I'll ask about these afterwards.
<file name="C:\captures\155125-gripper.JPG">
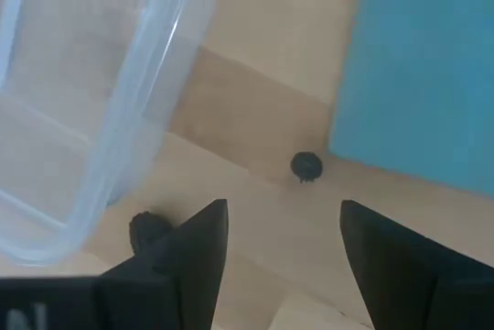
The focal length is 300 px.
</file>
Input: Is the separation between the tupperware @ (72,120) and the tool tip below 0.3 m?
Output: yes
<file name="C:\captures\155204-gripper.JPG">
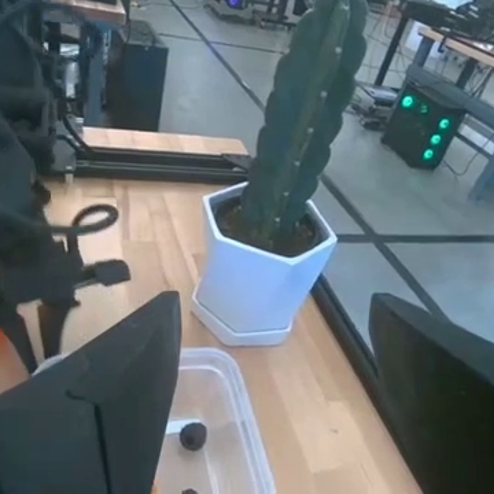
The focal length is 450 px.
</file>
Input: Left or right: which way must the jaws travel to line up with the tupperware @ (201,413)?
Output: left
